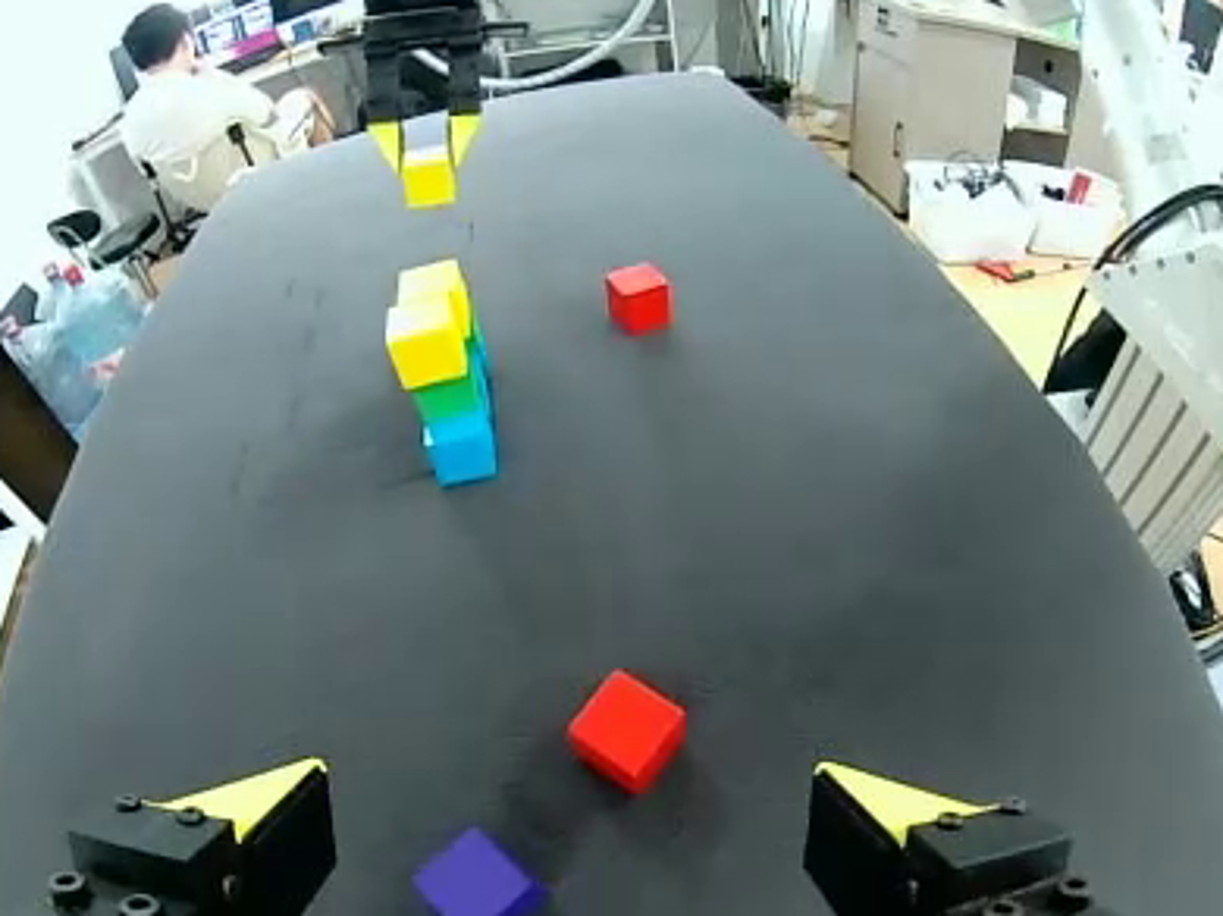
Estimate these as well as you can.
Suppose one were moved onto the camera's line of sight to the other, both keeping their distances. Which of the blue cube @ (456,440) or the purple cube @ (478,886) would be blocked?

the blue cube

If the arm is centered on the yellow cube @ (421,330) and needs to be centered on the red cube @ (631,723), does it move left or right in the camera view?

right

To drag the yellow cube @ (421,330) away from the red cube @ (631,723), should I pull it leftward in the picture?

yes

